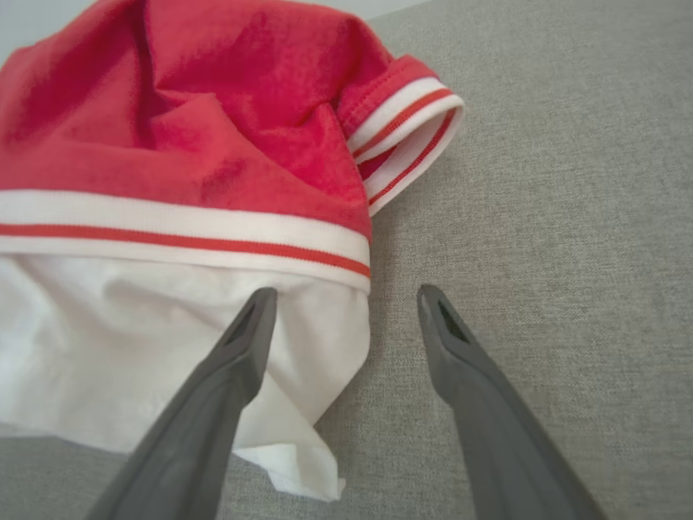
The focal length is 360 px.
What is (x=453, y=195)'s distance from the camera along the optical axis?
164 mm

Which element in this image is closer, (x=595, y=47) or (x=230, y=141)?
(x=230, y=141)

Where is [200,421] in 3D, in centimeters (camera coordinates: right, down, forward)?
(-2.7, 3.0, 6.4)

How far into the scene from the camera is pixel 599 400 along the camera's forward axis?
0.346ft

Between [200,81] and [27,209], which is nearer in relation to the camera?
[27,209]

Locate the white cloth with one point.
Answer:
(142,339)

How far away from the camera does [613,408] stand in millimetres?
103

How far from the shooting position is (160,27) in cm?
12.0

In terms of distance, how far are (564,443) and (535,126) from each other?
141 mm

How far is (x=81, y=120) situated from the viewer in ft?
0.37

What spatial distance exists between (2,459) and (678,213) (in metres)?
0.35

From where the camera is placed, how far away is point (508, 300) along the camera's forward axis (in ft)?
0.43

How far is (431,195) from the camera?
16.8cm

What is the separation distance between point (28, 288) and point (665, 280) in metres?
0.20

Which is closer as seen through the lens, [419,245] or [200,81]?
[200,81]

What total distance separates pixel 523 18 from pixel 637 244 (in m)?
0.19

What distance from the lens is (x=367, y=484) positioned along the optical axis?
11.7 cm

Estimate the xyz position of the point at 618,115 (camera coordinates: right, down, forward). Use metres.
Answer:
(0.125, -0.067, 0.157)
